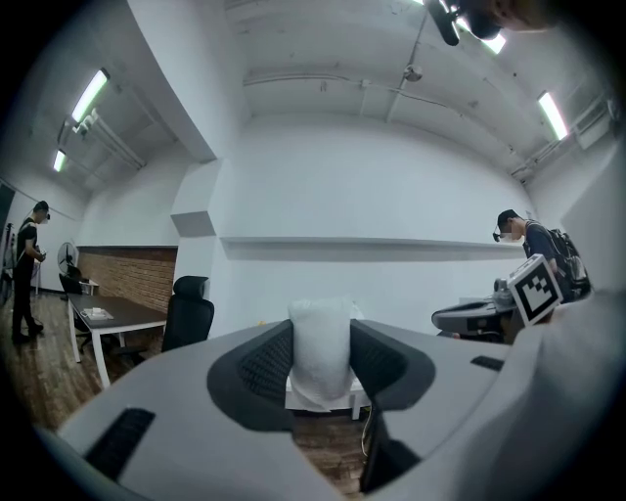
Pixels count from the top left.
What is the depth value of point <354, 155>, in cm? 121.1 cm
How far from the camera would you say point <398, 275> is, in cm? 111.1 cm
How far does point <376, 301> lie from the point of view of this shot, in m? 1.065 m
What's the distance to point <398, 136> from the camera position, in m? 1.316 m
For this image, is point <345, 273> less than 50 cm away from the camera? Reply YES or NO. NO
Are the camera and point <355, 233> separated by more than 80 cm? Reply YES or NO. YES
